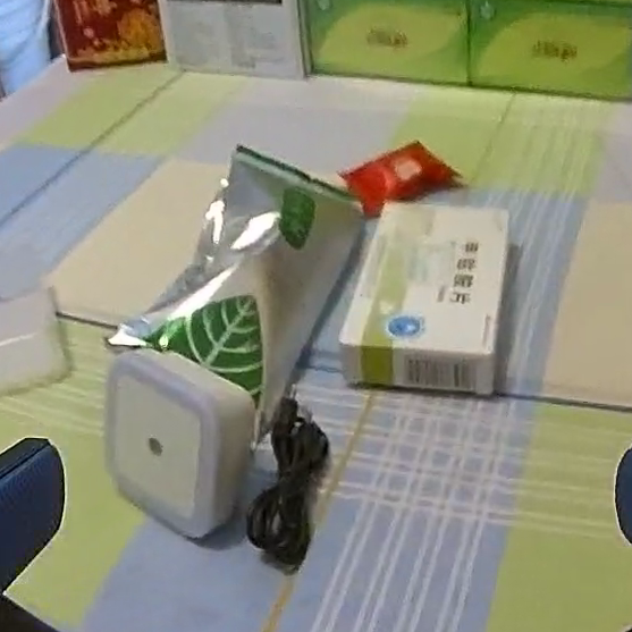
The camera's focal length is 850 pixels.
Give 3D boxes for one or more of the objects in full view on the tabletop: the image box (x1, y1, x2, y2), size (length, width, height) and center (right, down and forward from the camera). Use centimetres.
black coiled cable: [246, 395, 329, 570], [7.5, 2.3, 1.8], [-1.1, 6.8, 35.0] cm

